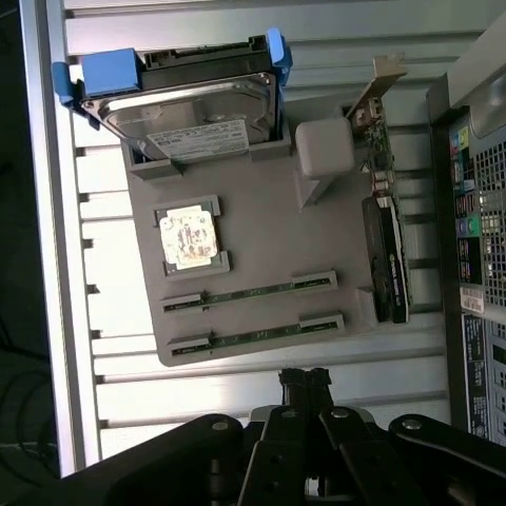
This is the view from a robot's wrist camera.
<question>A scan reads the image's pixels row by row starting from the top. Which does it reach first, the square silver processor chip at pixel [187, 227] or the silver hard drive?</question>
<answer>the silver hard drive</answer>
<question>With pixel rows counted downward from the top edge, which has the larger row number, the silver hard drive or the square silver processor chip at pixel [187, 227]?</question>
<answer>the square silver processor chip</answer>
